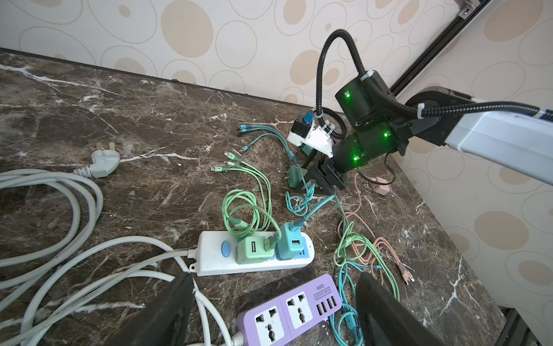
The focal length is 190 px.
If grasping right here misses the white power strip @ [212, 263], was the gripper too far to the left or right in the camera view? Right.
If a right-to-left scan line sweeps across the photo, does it pass the gripper after or before the white power strip? Before.
